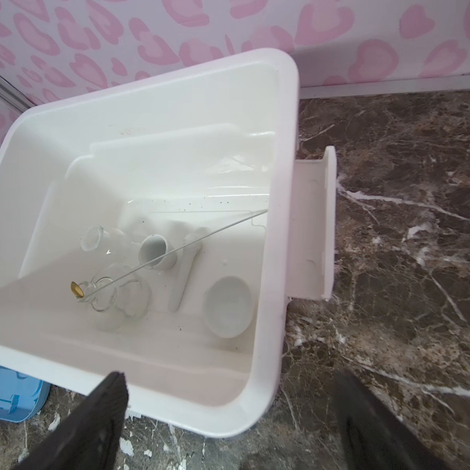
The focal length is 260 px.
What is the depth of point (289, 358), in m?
0.284
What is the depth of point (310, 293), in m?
0.158
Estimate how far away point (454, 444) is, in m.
0.220
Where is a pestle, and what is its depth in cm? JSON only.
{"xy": [184, 280], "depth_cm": 34.8}
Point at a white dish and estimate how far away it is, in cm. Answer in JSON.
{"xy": [228, 306], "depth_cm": 29.9}
